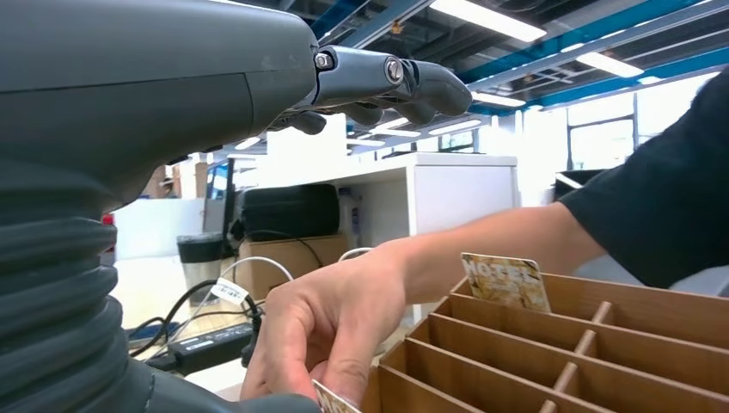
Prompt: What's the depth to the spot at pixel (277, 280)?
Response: It's about 77.8 cm away.

